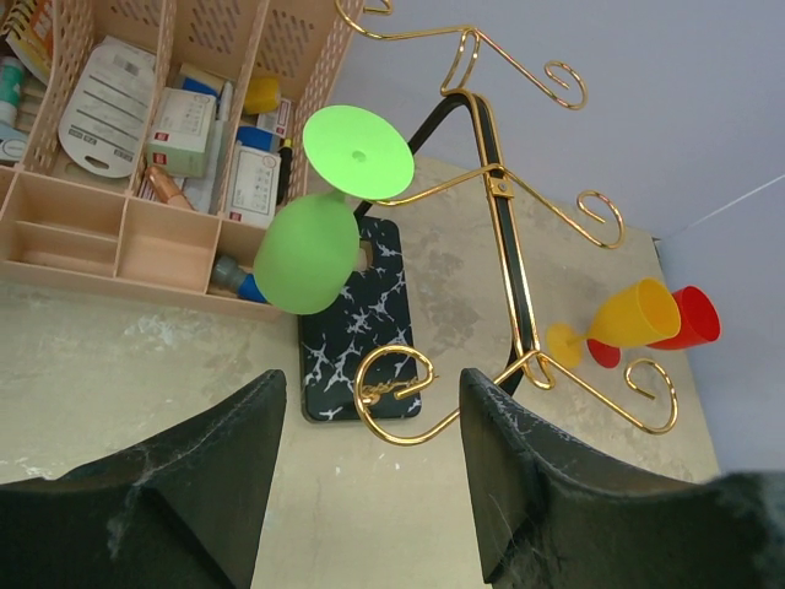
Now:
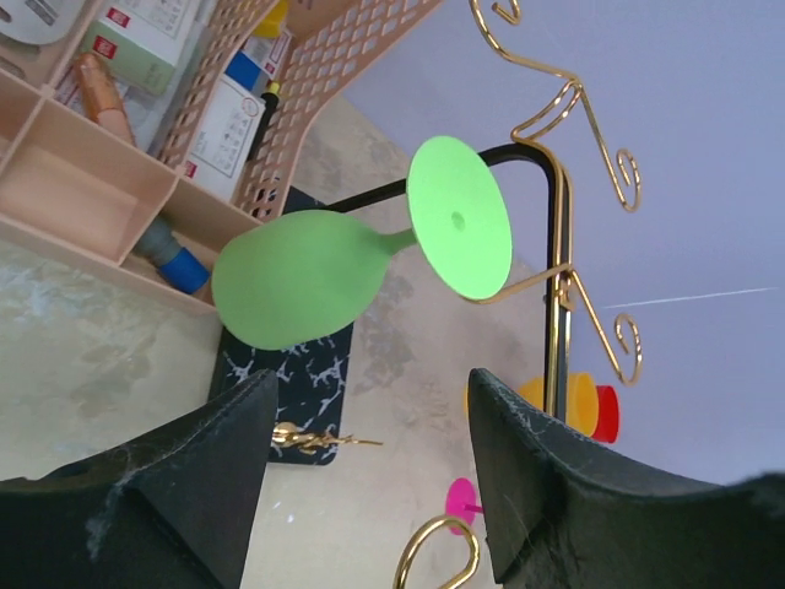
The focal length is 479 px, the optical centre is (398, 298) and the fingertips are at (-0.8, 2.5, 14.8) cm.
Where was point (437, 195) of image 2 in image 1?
[334, 143]
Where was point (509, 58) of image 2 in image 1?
[395, 38]
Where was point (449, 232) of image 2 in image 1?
[353, 165]
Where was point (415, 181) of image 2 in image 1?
[309, 137]
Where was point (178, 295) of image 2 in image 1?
[249, 304]
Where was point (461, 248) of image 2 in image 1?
[366, 172]
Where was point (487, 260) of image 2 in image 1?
[390, 173]
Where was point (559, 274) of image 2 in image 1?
[489, 172]
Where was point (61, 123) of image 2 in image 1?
[143, 211]
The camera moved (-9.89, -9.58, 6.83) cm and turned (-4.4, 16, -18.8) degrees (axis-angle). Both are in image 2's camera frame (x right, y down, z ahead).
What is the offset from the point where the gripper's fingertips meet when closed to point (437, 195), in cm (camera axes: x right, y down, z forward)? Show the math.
In image 1: (334, 143)
Lens distortion: small
Corrected for the turn = (334, 143) rotated by (4.4, -16, 18.8) degrees = (254, 53)
Parallax in x = 254 - 437 = -183 px
Pixels from centre = 254 - 398 = -144 px
Depth = (focal length × move right - pixels from centre × move ahead) / parallax = (479 × (-9.89) - (-144) × 6.83) / (-183) = (-4737.31 - (-983.52)) / (-183) = -3753.79 / (-183) = 20.5 cm
Right of the camera = (x - centre x) × depth / focal length = (437 - 398) × 20.5 / 479 = 1.7 cm
Down from the camera = (y - centre y) × depth / focal length = (195 - 298) × 20.5 / 479 = -4.4 cm
Offset = (right, down, depth) - fingertips = (1.7, -4.4, 20.5) - (-0.8, 2.5, 14.8) = (2.5, -6.9, 5.7) cm
Between the fingers? no
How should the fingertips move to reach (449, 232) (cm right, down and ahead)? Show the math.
In image 1: (353, 165)
Lens distortion: small
Corrected for the turn = (353, 165) rotated by (4.4, -16, 18.8) degrees = (267, 85)
Parallax in x = 267 - 449 = -182 px
Pixels from centre = 267 - 398 = -131 px
Depth = (focal length × move right - pixels from centre × move ahead) / parallax = (479 × (-9.89) - (-131) × 6.83) / (-182) = (-4737.31 - (-894.73)) / (-182) = -3842.58 / (-182) = 21.1 cm
Right of the camera = (x - centre x) × depth / focal length = (449 - 398) × 21.1 / 479 = 2.2 cm
Down from the camera = (y - centre y) × depth / focal length = (232 - 298) × 21.1 / 479 = -2.9 cm
Offset = (right, down, depth) - fingertips = (2.2, -2.9, 21.1) - (-0.8, 2.5, 14.8) = (3.0, -5.4, 6.3) cm
Between the fingers? no
